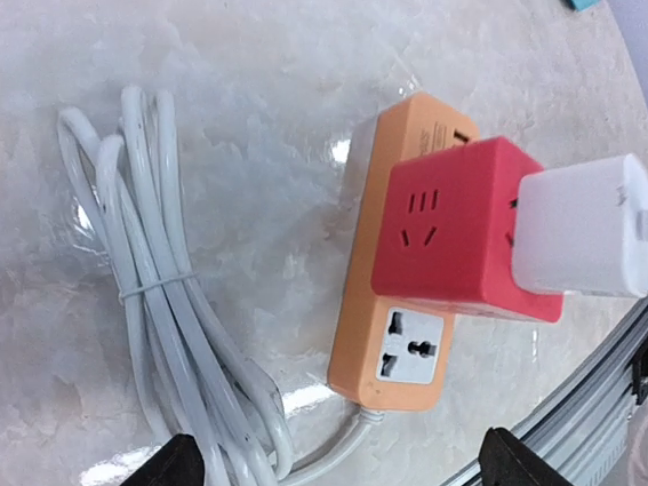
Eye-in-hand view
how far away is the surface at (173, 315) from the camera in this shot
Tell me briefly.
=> About 13.5 cm from the camera.
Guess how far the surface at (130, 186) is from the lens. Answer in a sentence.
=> It's roughly 13.9 cm from the lens.
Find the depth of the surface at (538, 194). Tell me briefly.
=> Maybe 12.0 cm.
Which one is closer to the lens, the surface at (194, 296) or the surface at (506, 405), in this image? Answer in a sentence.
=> It looks like the surface at (194, 296) is nearer.
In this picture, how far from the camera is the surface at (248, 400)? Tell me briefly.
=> 14.6 cm.
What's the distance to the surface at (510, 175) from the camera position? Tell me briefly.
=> Depth: 12.6 cm.
